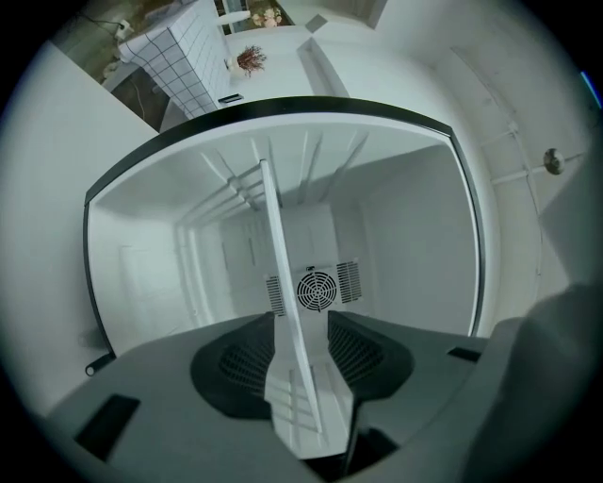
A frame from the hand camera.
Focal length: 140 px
Can you measure point (418, 191) to the round fan at (318, 291), in cm? Leave out the unit.
Answer:
24.4
Could you estimate how far the round fan at (318, 291) is from the camera, in cm? Leave out the unit.
Answer:
28.3
Between point (418, 191) and point (260, 121), which is further from where the shot was taken?
Answer:
point (418, 191)
Depth to point (313, 153), please. Answer in cm. Leave out the unit.
Answer:
11.7
What's the camera's distance to point (308, 261), in cm? Leave out the unit.
Answer:
29.0
depth from camera for point (218, 189)
Answer in cm. Leave out the unit.
Answer:
14.6
Judge whether point (260, 235) lies more than 40 cm away from the camera. Reply YES or NO.
Answer:
NO
Camera distance of point (334, 155), in cm? Leave out the unit.
Answer:
12.5
